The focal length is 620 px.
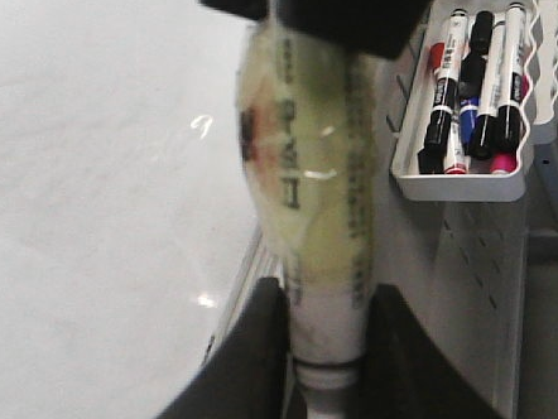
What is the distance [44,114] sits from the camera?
8.59 inches

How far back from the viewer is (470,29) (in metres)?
0.48

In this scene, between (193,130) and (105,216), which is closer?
(105,216)

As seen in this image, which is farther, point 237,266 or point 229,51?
point 229,51

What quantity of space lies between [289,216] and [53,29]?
177 mm

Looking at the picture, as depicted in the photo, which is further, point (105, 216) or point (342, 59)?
point (105, 216)

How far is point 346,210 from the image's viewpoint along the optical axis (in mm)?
90

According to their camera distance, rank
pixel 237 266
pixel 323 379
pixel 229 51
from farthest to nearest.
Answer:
pixel 229 51 > pixel 237 266 > pixel 323 379

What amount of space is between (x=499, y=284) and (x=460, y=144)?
0.27m

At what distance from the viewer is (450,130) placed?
42.2 cm

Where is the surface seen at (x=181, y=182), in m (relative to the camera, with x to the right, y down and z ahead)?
(-0.035, -0.010, 0.226)

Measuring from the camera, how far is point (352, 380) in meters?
0.10

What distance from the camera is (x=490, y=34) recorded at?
0.46m

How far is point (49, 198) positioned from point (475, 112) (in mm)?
307

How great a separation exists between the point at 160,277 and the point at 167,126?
0.06 meters

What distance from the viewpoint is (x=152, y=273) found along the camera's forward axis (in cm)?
20.9

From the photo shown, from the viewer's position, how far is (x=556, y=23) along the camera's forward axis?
0.51 meters

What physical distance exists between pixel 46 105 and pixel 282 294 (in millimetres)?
148

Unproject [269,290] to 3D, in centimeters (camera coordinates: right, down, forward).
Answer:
(-0.2, 1.4, 10.9)

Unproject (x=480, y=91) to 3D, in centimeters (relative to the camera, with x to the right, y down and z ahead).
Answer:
(14.5, -8.5, 43.5)

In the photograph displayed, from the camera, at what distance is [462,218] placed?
55.2 centimetres

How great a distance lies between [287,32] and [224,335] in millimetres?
143

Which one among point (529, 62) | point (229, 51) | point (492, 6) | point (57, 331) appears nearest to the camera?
point (57, 331)
